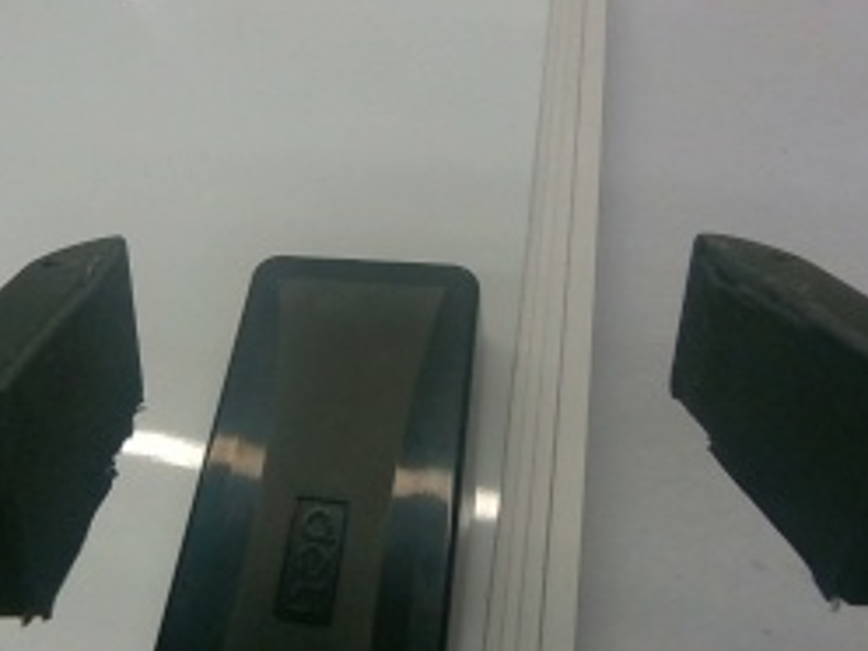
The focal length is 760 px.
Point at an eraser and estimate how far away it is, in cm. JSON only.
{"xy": [337, 484], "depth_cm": 13.7}
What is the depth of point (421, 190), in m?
0.207
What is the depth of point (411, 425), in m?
0.141
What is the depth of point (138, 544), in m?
0.168
